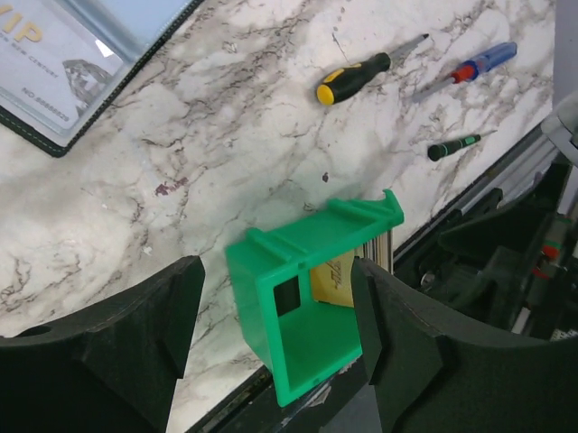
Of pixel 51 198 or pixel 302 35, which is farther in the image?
pixel 302 35

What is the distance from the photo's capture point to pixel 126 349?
83mm

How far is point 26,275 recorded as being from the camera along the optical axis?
223mm

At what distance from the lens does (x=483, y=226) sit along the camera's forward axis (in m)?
0.283

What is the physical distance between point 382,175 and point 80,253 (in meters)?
0.291

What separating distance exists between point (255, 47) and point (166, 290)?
221mm

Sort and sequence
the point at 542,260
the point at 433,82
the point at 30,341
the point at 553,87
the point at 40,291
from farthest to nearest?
the point at 553,87, the point at 433,82, the point at 40,291, the point at 542,260, the point at 30,341

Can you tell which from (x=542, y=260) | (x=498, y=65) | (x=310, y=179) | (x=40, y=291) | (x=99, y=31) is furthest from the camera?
(x=498, y=65)

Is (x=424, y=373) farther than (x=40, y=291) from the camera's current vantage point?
No

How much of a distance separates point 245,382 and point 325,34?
333mm

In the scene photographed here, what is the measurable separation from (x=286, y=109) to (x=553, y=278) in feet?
0.719

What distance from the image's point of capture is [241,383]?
13.82 inches

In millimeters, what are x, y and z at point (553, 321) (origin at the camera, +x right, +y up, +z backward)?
(143, -55, -192)

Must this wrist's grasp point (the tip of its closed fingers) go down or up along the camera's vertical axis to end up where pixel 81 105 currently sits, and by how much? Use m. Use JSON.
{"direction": "up", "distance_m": 0.088}

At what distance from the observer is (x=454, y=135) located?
0.440 metres

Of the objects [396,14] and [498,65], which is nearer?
[396,14]

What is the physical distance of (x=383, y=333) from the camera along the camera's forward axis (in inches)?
4.16

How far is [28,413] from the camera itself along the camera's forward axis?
0.057 m

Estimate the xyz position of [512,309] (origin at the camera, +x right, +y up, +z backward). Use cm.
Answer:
(10.4, -4.2, -16.6)

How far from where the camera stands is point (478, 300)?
18.5cm

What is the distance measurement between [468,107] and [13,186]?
0.467m

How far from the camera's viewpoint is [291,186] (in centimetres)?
32.1

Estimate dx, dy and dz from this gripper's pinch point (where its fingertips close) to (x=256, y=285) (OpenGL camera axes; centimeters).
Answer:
(-1.6, -2.4, -8.4)

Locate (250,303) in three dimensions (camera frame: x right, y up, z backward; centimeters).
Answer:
(-3.3, -6.5, -27.8)

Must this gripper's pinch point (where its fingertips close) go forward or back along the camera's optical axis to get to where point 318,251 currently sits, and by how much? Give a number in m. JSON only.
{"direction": "forward", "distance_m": 0.104}

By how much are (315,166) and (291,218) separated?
54 millimetres

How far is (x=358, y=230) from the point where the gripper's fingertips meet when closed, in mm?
136
